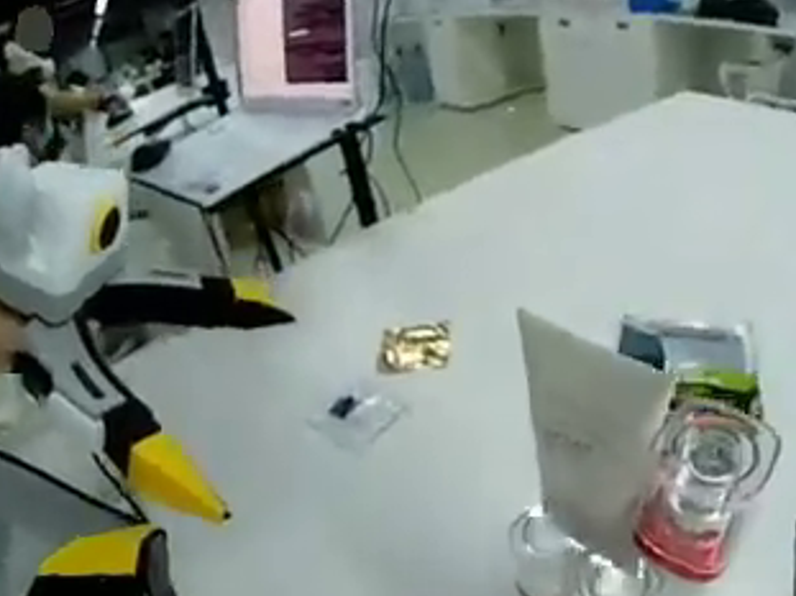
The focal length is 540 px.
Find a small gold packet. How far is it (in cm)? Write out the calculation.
Pixel: (423, 344)
Opposite edges: (381, 352), (451, 342)
Size in pixels = √((451 - 381)² + (352 - 342)²) = 71 px
Physical size ≈ 6.5 cm
Depth = focal length × physical size / size in pixels = 540 × 6.5 / 71 = 49.4 cm
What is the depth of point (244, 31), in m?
0.79
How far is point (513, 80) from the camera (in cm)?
376.4
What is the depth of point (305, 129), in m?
0.69
